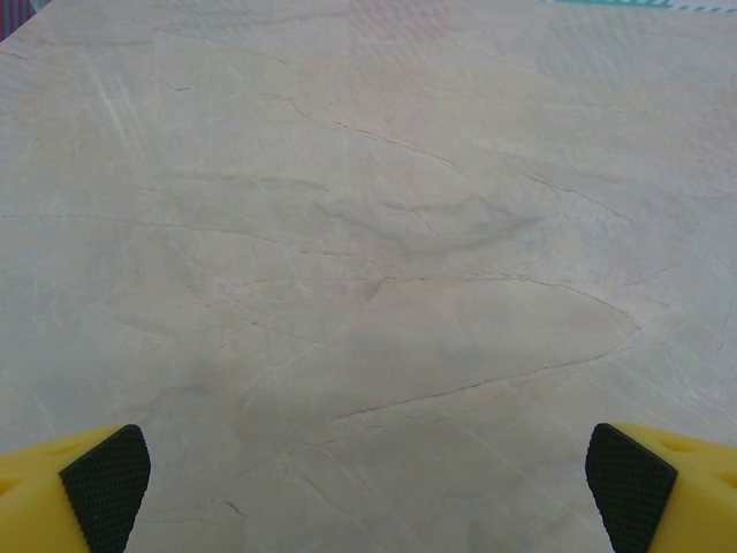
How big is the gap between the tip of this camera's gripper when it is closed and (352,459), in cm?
5.1

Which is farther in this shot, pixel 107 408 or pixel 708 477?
pixel 107 408

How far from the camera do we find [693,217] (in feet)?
0.672

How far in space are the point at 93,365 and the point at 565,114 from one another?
258 millimetres

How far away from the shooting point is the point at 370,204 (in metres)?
0.206

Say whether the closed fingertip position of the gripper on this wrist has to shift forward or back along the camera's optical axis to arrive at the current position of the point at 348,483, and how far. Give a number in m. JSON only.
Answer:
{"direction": "forward", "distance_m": 0.043}

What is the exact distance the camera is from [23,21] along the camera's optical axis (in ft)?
1.046

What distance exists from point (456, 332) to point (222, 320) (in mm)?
87

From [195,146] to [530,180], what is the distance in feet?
0.549

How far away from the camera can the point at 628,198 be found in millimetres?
211

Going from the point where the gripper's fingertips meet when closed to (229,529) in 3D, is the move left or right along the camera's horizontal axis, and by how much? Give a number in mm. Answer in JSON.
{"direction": "left", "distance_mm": 38}

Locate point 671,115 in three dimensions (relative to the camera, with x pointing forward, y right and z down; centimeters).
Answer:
(25.2, 17.5, -9.2)

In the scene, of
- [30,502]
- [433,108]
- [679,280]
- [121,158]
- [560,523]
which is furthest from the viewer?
[433,108]

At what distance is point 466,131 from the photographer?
0.240m

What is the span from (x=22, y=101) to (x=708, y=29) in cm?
44.6

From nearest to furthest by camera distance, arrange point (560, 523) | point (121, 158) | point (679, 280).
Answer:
point (560, 523) < point (679, 280) < point (121, 158)

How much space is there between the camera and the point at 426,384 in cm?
15.5

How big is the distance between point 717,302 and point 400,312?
0.126m

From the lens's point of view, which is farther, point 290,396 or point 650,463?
point 290,396

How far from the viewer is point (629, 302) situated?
0.578 ft

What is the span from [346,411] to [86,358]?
0.093 meters

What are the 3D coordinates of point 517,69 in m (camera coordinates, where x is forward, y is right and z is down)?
(0.279, 0.097, -0.129)

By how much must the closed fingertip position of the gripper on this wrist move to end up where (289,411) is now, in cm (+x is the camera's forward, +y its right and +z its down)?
(5.5, -2.5, 0.9)

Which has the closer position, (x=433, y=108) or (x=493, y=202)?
(x=493, y=202)

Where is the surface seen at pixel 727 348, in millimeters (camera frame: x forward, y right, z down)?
(165, 135, 26)

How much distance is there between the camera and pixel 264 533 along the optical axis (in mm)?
127

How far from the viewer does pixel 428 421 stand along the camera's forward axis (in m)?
0.147
